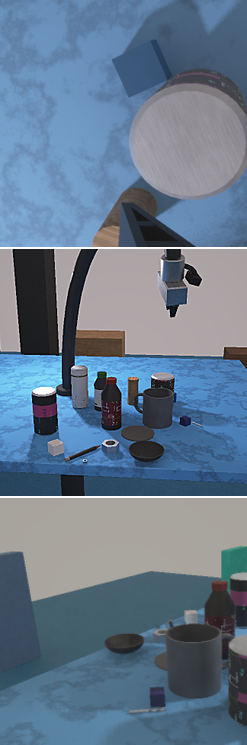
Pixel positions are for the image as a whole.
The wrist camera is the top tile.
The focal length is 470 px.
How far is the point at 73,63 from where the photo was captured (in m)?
0.412

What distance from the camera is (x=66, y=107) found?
0.421 metres

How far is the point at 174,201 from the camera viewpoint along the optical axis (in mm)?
417

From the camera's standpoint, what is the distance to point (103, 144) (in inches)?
16.54

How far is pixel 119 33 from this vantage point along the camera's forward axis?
399 millimetres

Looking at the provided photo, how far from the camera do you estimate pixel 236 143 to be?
28.7cm

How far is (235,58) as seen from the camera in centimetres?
38.5

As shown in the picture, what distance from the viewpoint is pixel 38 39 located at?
16.29 inches

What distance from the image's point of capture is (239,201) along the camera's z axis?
1.331ft

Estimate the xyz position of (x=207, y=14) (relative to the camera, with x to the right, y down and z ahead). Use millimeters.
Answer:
(64, -85, 382)

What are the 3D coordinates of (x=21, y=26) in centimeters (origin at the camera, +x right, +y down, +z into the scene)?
(-9.1, -8.6, 41.5)
